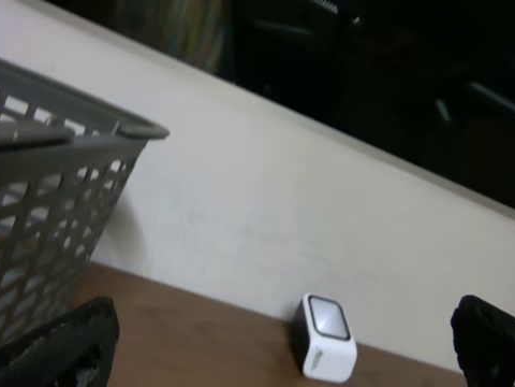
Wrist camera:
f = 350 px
Question: Check whether the basket near (28, 192) sits less than 32 centimetres away from the jaw tips.
Answer: Yes

